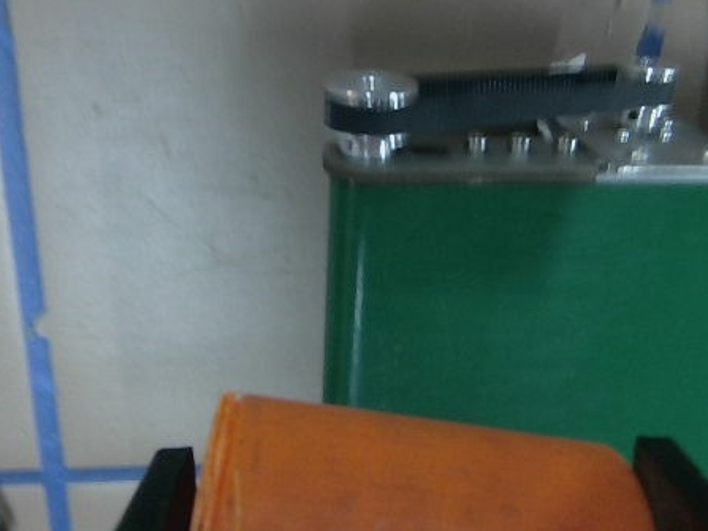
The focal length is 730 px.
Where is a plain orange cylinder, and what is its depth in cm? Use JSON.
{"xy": [312, 488], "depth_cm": 12.7}
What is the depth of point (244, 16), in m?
0.26
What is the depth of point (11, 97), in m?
0.26
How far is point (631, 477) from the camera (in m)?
0.14
